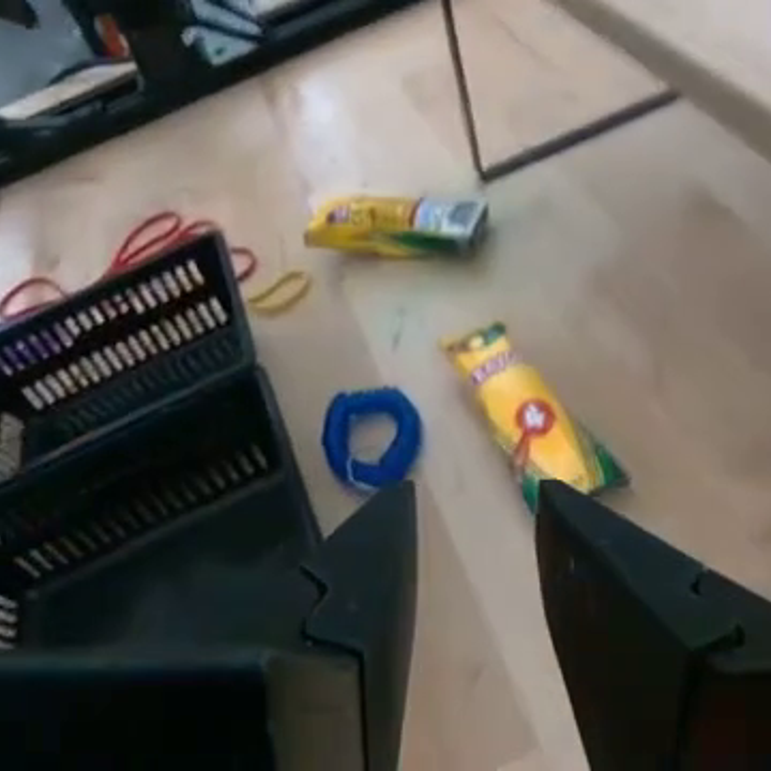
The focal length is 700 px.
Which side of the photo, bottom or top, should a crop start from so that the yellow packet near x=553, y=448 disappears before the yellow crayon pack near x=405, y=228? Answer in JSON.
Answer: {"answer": "bottom"}
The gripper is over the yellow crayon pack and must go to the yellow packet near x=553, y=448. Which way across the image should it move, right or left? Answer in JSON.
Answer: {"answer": "right"}
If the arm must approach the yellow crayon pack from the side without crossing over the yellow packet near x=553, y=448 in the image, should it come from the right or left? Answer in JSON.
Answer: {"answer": "left"}
